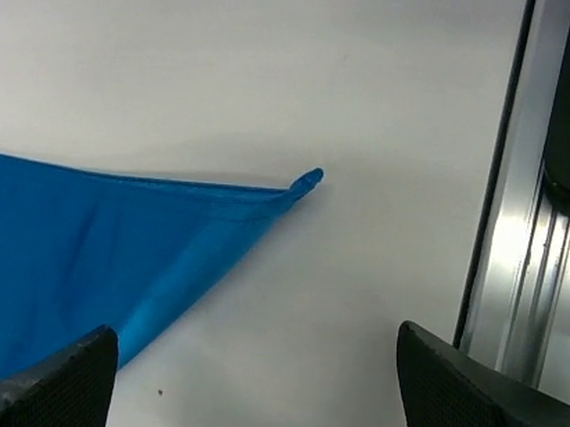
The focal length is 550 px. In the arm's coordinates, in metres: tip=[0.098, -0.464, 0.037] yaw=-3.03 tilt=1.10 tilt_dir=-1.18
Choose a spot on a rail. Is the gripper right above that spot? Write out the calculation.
Rail: pixel (513, 282)
Going straight down, the gripper lands at: (291, 338)
Offset right in the image ≈ 0.066 m
Offset up in the image ≈ 0.013 m
Image right, in the arm's axes = (cos(yaw), sin(yaw)) = (cos(-3.03), sin(-3.03)) = (-0.994, -0.111)
Image up, in the arm's axes = (-sin(yaw), cos(yaw)) = (0.111, -0.994)
Move = offset right × image right + offset up × image up = 0.066 × (-0.994, -0.111) + 0.013 × (0.111, -0.994) = (-0.064, -0.020) m
Target = tip + move = (0.098, -0.464) + (-0.064, -0.020) = (0.034, -0.484) m
Length of the move = √((-0.064)² + (-0.020)²) = 0.067 m
Lined up (within 0.02 m)? 0.067 ≥ 0.02, so no
